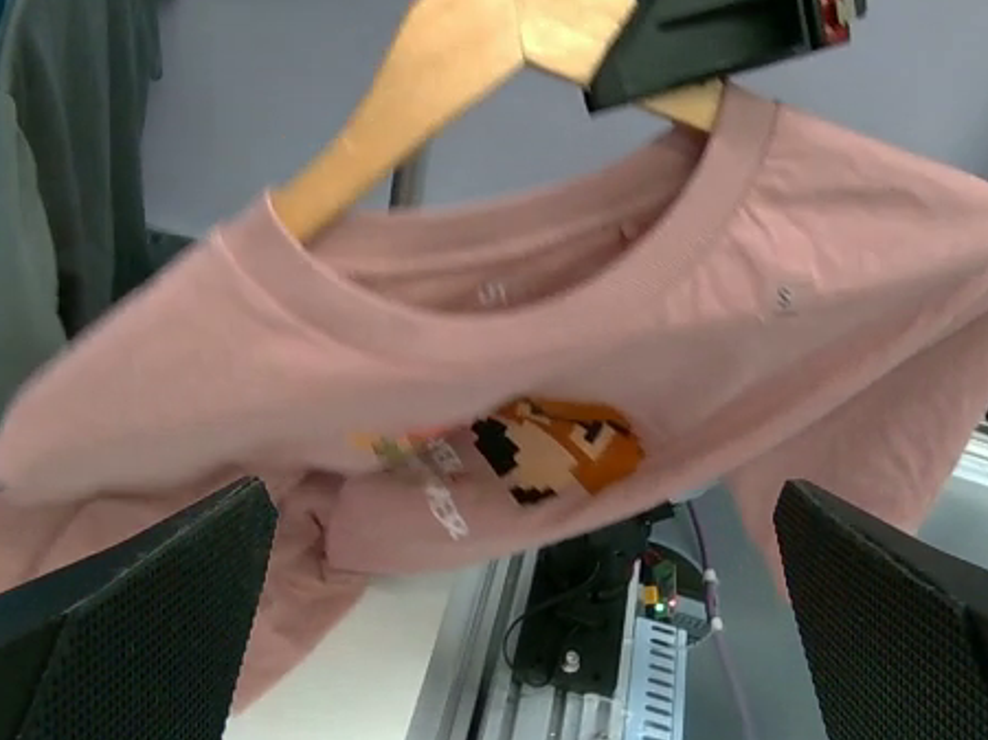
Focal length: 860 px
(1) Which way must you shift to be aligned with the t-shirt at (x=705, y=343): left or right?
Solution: Relative to the end effector, the t-shirt at (x=705, y=343) falls on the right.
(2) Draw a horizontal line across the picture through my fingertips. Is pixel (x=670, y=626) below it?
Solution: Yes.
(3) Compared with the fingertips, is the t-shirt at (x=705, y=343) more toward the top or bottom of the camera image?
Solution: The t-shirt at (x=705, y=343) is nearer the top of the camera image than the fingertips.
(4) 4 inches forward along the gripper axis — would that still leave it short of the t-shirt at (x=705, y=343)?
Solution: Yes
